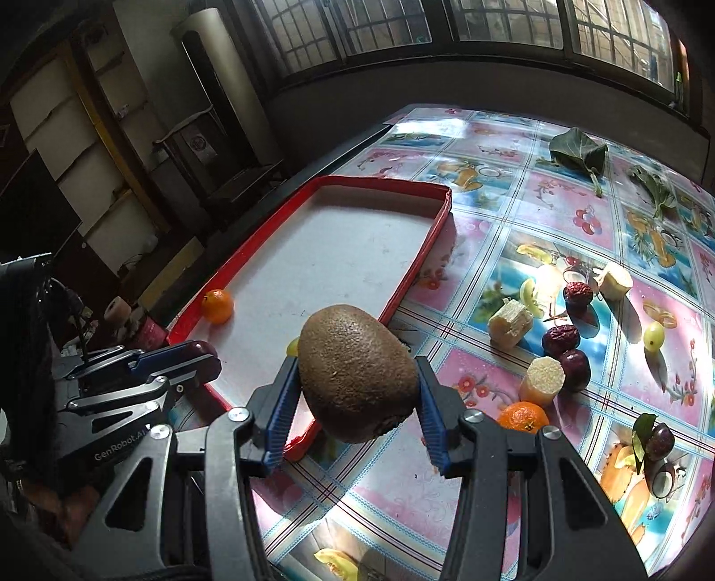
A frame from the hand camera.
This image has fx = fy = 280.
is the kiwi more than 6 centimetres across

no

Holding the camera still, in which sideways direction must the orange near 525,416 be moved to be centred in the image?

left

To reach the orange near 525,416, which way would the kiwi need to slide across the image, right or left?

right

